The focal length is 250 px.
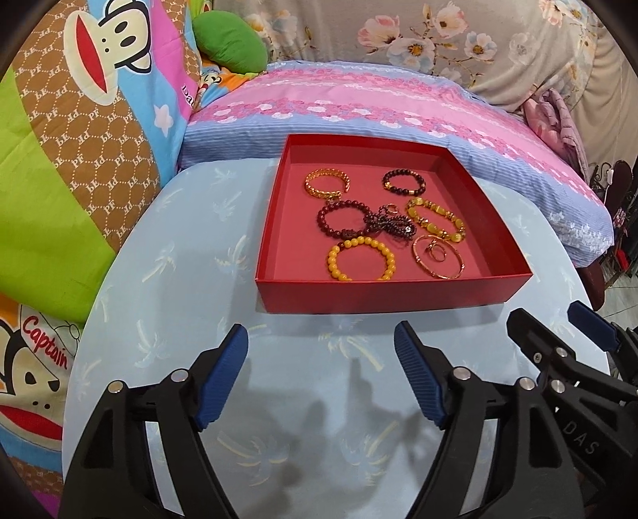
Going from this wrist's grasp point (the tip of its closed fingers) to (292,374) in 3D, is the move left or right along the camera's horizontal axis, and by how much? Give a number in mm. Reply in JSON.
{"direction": "left", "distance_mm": 19}

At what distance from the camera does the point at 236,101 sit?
457 millimetres

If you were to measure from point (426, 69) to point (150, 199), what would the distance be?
46.55 inches

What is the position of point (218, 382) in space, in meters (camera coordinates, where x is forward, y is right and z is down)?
(0.072, -0.035, 0.042)

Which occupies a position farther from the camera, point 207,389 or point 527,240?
point 527,240

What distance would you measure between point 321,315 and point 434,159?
0.968 ft

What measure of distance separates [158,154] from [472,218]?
452mm

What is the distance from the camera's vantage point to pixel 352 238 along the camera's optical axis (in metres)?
0.242

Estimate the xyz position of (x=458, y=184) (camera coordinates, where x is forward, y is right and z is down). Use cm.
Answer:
(28.7, 19.1, -10.3)

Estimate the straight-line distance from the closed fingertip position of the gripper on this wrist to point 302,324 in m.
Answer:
0.062

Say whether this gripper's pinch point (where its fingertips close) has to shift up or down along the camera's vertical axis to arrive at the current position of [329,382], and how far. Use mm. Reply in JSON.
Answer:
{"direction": "down", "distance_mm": 54}

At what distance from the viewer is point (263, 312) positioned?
19.5 centimetres

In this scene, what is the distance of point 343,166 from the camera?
33.5 centimetres

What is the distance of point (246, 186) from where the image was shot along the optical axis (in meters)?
0.305

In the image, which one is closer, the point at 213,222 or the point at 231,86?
the point at 213,222

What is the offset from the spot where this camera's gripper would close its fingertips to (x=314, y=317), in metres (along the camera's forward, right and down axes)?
(0.063, -0.004, 0.012)

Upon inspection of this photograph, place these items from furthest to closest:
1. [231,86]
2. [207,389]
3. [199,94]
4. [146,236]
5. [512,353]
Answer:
[231,86]
[199,94]
[146,236]
[512,353]
[207,389]

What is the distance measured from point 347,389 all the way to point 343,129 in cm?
36.8

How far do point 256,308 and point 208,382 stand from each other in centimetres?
13.3

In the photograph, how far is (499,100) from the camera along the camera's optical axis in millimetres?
739

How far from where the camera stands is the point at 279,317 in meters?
0.193

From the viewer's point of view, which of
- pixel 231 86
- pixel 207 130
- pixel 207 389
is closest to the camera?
pixel 207 389

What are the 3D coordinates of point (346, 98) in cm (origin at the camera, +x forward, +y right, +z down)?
(47.7, 6.4, -37.1)

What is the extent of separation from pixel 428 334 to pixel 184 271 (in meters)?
0.233

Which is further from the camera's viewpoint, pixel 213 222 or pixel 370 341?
pixel 213 222

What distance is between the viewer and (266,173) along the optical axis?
32.6cm

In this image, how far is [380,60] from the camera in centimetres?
80.2
